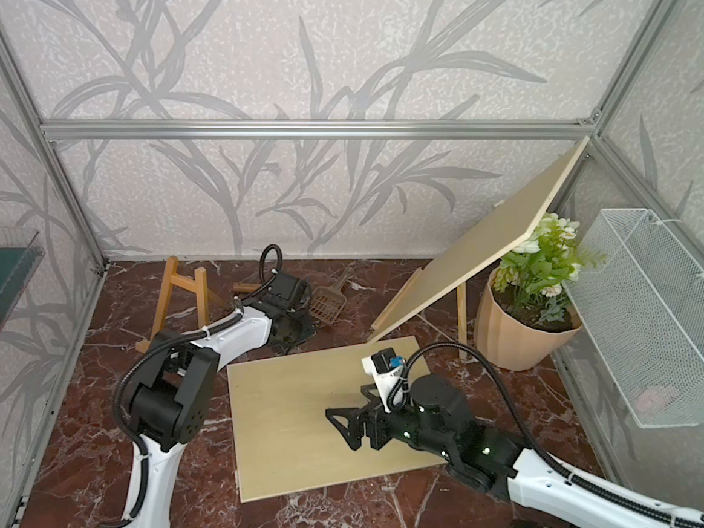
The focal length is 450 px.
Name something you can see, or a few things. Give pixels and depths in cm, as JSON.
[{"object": "beige ribbed flower pot", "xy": [501, 340], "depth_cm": 93.2}, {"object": "green white-flowered plant", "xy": [540, 271], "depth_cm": 84.0}]
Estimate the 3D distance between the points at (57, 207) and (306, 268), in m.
0.637
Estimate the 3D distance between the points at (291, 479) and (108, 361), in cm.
50.4
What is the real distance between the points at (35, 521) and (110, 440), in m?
0.181
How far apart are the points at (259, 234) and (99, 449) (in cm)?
64.5
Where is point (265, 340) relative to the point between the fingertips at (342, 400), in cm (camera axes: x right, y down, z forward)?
-13.2, -10.5, -2.2
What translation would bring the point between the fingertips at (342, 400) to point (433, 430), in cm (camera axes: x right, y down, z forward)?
10.6, 0.5, -16.2
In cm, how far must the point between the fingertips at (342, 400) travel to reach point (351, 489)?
20.3
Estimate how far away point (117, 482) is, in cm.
85.8
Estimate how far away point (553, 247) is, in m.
0.828
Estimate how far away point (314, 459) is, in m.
0.900
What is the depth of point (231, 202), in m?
1.133
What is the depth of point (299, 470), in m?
0.858
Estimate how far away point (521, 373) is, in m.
0.999
